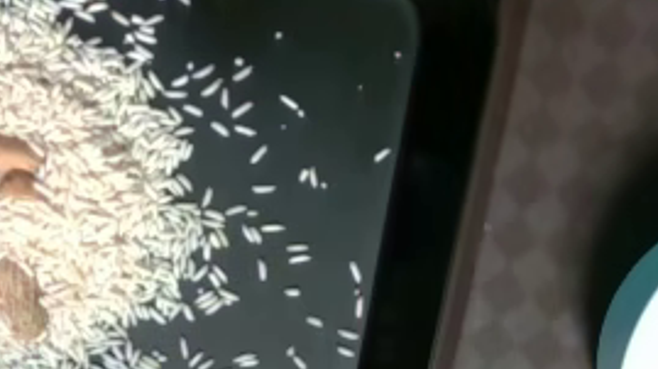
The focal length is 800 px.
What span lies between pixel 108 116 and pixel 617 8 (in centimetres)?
15.9

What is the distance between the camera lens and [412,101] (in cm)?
24.5

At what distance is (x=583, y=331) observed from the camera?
267mm

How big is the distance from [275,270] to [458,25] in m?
0.092

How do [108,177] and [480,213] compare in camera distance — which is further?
[480,213]

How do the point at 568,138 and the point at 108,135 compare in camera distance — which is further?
the point at 568,138

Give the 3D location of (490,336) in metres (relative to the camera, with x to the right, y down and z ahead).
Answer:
(0.052, 0.049, 0.262)

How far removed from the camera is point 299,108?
0.241m

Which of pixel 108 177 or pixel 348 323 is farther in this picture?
pixel 348 323

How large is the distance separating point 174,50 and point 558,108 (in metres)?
0.120

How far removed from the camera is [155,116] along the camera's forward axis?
0.234m

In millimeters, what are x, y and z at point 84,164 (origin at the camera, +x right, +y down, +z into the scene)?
(-71, -6, 227)

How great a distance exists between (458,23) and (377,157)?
0.158 ft

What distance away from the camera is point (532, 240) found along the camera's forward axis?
0.850 feet

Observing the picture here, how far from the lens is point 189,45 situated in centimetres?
23.2

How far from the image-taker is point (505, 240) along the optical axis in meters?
0.257

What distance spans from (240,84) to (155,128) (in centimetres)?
2.9

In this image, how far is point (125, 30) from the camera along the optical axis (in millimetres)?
229

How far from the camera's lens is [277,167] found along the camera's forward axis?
0.242m

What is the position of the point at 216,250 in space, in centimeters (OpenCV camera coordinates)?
(-3.5, 2.0, 24.3)

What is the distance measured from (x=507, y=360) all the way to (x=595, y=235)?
0.050 meters
